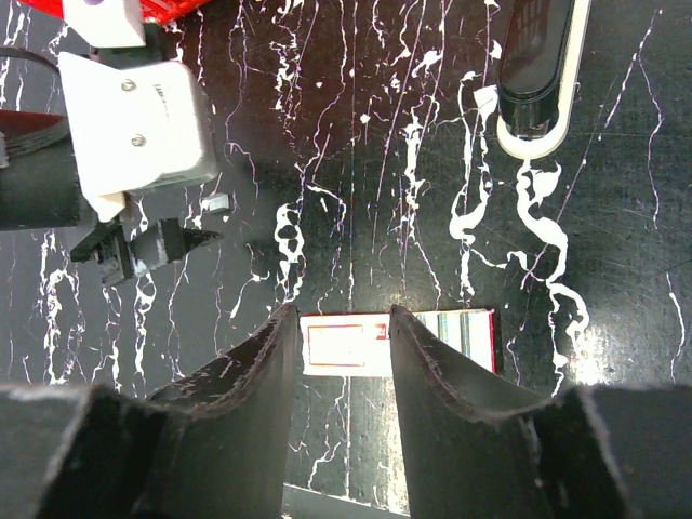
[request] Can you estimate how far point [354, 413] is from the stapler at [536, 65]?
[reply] 224 millimeters
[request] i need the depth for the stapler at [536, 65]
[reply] 186 millimeters
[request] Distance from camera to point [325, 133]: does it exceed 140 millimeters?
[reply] yes
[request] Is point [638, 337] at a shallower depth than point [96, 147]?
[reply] no
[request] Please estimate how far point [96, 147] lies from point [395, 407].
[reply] 213 millimeters
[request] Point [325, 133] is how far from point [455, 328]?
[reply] 163 millimeters
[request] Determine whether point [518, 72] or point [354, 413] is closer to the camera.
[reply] point [518, 72]
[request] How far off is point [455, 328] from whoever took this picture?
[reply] 247 millimeters
